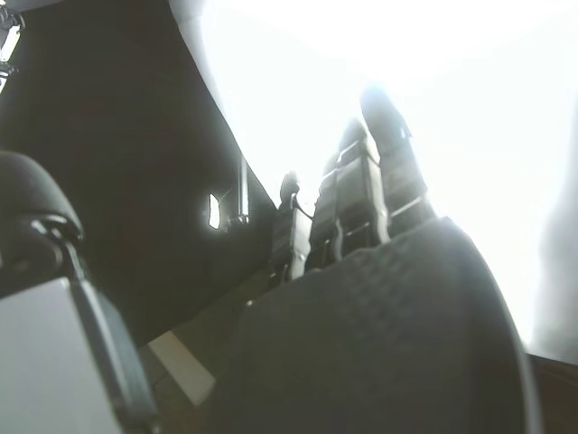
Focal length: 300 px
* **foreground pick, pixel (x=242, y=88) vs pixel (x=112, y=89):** Pixel (x=242, y=88).
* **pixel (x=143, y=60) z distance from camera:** 638 mm.
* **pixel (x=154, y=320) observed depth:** 1091 mm.
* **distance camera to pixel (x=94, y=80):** 629 mm.
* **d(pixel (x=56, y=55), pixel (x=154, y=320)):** 853 mm.
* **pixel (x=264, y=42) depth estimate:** 470 mm.
